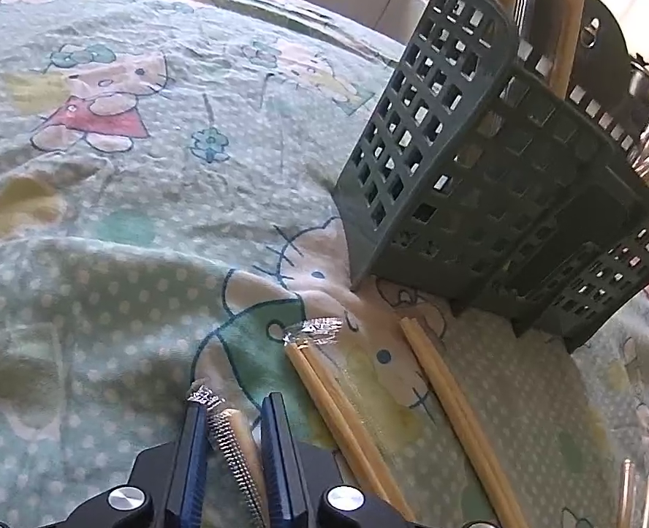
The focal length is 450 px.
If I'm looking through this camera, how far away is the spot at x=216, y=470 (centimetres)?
10.4
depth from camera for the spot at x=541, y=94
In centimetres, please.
13.0
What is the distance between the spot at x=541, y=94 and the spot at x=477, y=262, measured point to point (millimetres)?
82
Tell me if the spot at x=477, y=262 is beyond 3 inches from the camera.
Yes.
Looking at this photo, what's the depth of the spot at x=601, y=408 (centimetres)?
22.8
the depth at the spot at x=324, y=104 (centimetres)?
29.0
